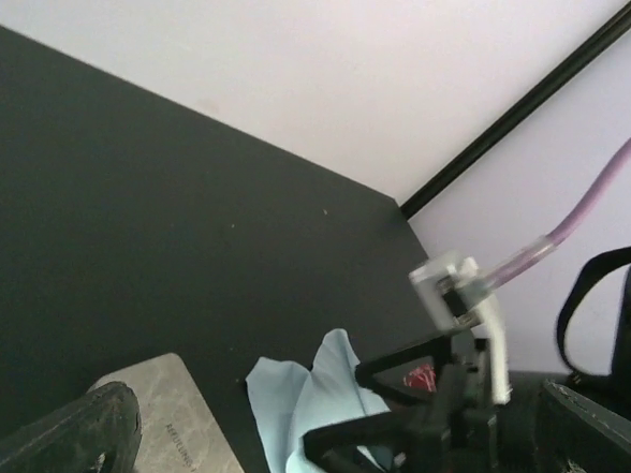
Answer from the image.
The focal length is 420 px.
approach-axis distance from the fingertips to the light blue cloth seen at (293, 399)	246 mm
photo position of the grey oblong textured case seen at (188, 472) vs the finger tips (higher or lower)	lower
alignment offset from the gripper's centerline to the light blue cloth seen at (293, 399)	left 44 mm; down 233 mm
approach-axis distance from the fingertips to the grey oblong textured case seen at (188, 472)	113 mm
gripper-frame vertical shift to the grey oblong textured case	down 171 mm
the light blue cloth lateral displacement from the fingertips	left 44 mm
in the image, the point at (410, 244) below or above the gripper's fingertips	above
